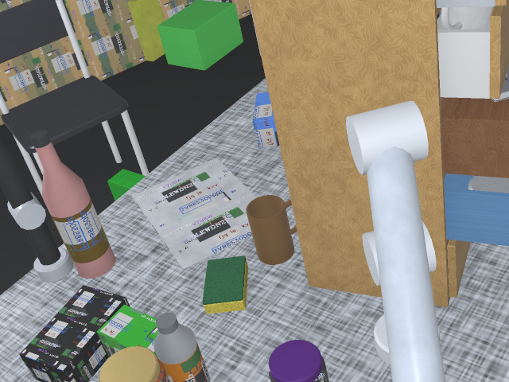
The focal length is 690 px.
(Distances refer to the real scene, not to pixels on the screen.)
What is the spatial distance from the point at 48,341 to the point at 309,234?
1.487ft

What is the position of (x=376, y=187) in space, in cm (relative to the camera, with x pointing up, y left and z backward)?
(0.4, -14.1, -79.9)

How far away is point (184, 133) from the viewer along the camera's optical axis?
3423 millimetres

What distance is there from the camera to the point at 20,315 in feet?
4.170

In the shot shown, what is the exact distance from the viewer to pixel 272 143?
155.4cm

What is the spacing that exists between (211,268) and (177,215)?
0.753 feet

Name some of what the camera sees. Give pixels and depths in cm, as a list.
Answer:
- bottle (73, 212): 122.6 cm
- sponge (226, 285): 118.5 cm

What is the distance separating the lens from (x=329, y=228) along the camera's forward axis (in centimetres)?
108.2

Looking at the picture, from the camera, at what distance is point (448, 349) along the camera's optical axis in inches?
40.34

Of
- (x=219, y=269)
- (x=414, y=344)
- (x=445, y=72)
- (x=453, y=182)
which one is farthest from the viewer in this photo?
(x=219, y=269)

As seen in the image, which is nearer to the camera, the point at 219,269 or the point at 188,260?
the point at 219,269

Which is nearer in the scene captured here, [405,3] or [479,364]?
[405,3]

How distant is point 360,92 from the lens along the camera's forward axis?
2.979ft

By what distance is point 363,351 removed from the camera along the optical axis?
3.454ft

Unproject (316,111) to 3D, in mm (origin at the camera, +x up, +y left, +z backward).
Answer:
(110, -86, -953)

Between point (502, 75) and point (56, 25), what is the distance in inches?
94.26

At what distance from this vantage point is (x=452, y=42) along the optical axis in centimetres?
83.3

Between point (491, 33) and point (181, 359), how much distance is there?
59.6 centimetres
